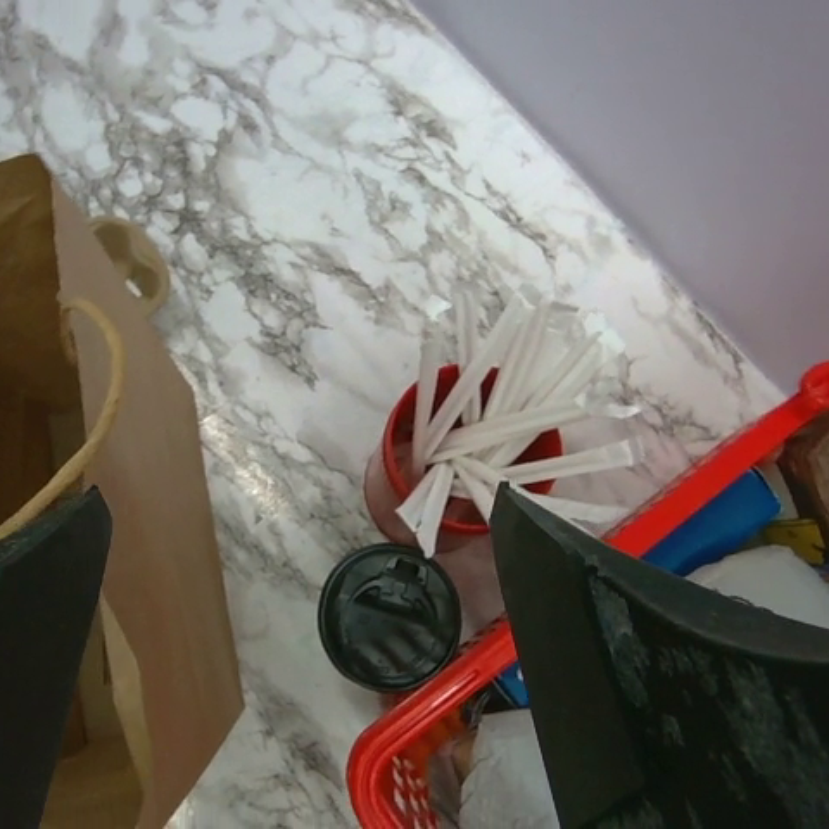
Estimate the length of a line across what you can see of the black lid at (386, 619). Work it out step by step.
Real span ≈ 8.8 cm
Opposite edges: (337, 669), (440, 566)
Span in the image = √((440 - 337)² + (669 - 566)²) = 146 px
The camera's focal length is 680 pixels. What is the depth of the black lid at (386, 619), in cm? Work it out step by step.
Distance from the camera = focal length · real span / span in the image = 680 · 8.8 / 146 = 41.0 cm
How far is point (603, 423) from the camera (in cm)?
57.7
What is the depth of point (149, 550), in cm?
30.4
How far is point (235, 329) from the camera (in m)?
0.587
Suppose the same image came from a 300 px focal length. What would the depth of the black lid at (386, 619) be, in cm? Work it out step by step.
Distance from the camera = focal length · real span / span in the image = 300 · 8.8 / 146 = 18.1 cm
